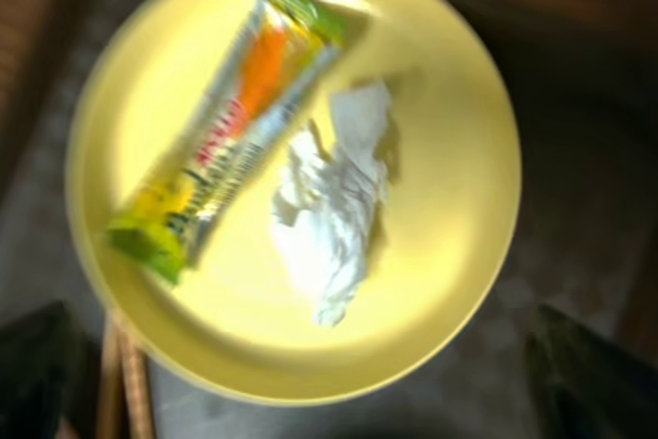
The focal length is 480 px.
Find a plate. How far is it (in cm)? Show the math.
Location: (225, 326)
Edge pixels: (67, 174), (520, 174)
Span in the image = 520 - 67 = 453 px
Physical span ≈ 18.7 cm
Distance = focal length · physical span / span in the image = 480 · 18.7 / 453 = 19.8 cm
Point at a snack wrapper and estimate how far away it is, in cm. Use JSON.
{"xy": [291, 39], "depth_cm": 20.5}
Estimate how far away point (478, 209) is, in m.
0.191
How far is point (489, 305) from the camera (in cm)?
19.9
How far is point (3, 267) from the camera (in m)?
0.238
